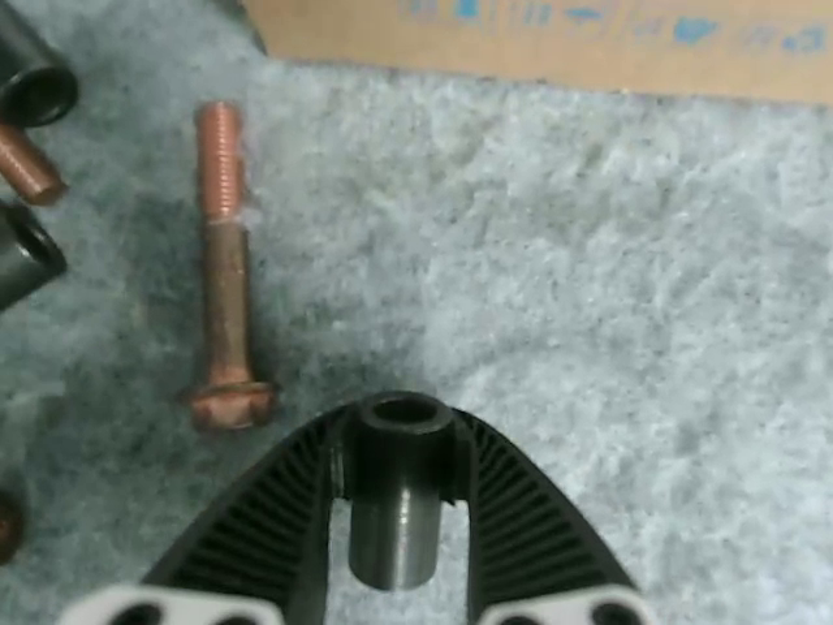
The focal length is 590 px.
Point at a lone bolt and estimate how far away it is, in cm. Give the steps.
Pixel: (228, 261)
Edge pixels: (232, 429), (239, 114)
Size in the image = √((239 - 232)² + (429 - 114)²) = 315 px
True size ≈ 7.2 cm
Depth = focal length · true size / size in the image = 590 · 7.2 / 315 = 13.5 cm
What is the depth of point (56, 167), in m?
0.138
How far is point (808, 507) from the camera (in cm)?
13.1
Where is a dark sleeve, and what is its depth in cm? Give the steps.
Pixel: (397, 514)
Edge pixels: (399, 392), (399, 589)
Size in the image = 589 - 392 = 197 px
True size ≈ 3.6 cm
Depth = focal length · true size / size in the image = 590 · 3.6 / 197 = 10.8 cm
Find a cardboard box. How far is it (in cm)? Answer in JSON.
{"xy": [547, 39], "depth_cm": 12.2}
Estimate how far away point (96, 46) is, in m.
0.142
